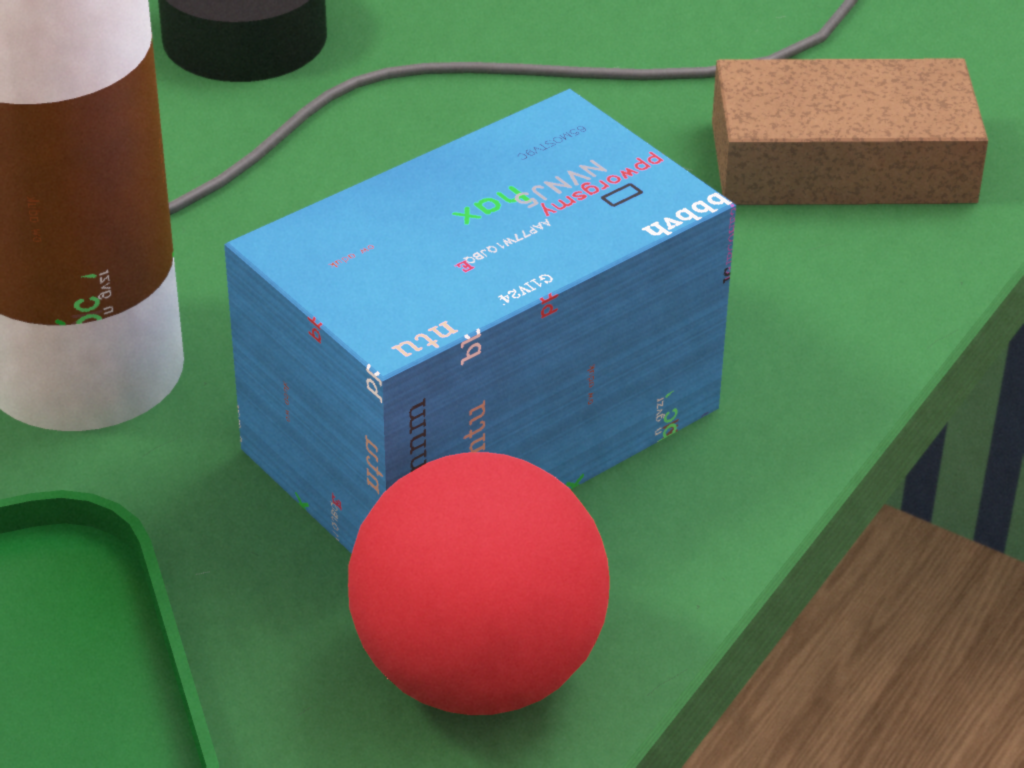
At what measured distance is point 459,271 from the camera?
2.179ft

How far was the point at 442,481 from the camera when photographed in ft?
2.028

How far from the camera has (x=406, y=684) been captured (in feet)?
2.040

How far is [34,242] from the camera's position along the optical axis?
26.90 inches

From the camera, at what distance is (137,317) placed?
712mm

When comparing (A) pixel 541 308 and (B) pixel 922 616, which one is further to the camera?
(B) pixel 922 616

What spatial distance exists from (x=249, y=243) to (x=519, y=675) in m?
0.144

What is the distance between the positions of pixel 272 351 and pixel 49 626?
0.095m

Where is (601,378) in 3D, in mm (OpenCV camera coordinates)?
(25, -2, 691)

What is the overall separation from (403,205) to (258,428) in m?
0.077

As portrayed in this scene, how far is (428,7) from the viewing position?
90.4 centimetres

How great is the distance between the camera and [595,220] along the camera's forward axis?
68.2cm

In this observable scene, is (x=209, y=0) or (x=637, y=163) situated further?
(x=209, y=0)

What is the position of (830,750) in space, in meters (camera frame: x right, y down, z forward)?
(0.191, 0.219, 1.494)

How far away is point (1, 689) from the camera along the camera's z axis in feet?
2.126

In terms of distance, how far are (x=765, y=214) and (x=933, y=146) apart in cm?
5.8

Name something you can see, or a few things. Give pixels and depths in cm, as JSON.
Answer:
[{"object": "ball", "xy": [478, 584], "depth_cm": 60.3}]

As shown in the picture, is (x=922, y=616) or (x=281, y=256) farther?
(x=922, y=616)
